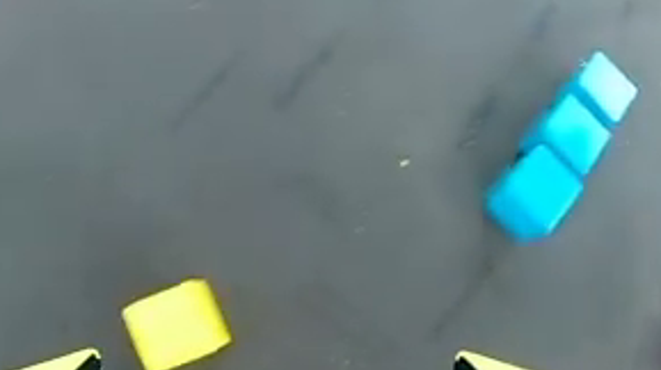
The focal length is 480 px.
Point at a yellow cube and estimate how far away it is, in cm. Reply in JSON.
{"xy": [174, 327], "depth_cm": 18.5}
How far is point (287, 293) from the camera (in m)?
0.214
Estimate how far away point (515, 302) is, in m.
0.206
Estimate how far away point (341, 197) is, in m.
0.224
